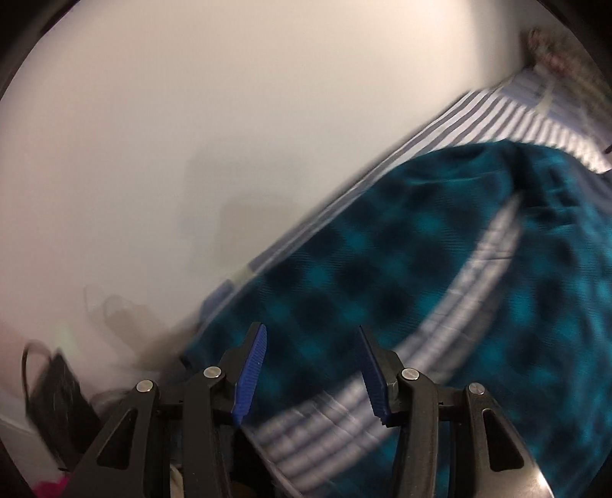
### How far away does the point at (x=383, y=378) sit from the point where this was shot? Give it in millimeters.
72 millimeters

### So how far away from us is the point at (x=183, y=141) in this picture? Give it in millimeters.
157 millimeters

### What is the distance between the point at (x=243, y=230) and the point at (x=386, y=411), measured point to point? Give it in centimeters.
22.7 centimeters

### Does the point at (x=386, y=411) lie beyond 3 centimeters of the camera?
yes

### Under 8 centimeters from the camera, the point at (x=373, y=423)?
no

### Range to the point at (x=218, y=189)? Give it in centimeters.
20.5 centimeters

